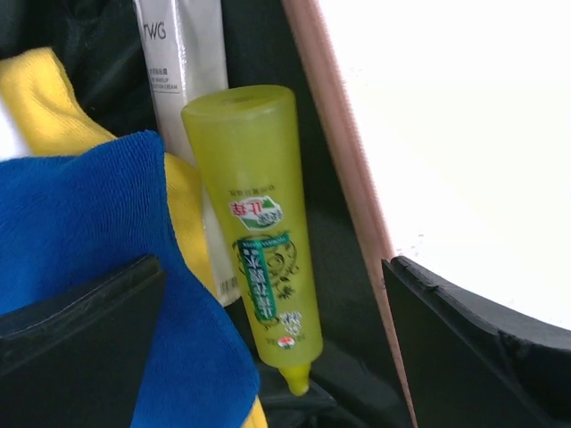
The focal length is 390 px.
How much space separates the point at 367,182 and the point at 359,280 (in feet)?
0.195

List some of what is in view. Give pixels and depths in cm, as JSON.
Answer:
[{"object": "white tube", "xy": [183, 71], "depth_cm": 16.9}, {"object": "yellow-green tube", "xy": [263, 232], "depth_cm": 18.1}, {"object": "blue cloth", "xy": [45, 223], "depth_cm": 12.5}]

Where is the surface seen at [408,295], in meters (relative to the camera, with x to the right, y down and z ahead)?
(0.039, 0.026, 0.123)

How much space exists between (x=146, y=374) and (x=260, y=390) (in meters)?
0.144

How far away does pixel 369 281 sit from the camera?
0.185 metres

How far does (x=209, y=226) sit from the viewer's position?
0.192m

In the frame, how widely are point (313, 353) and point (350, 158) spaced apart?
14.1 cm

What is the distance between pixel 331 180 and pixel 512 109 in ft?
0.675

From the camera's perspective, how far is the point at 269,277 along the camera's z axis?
19.7 centimetres

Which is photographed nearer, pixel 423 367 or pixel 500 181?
pixel 423 367

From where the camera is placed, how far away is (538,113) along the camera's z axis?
11.79 inches

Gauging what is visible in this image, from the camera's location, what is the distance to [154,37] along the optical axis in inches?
6.71

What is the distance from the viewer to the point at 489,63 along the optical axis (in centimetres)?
27.6

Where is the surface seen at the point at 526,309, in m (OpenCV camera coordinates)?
(0.230, 0.091, 0.362)

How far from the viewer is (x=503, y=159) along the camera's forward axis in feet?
0.999

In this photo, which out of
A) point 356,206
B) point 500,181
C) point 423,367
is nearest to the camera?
point 423,367

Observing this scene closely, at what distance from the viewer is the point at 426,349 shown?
0.352 ft

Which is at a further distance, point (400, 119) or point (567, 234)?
point (567, 234)
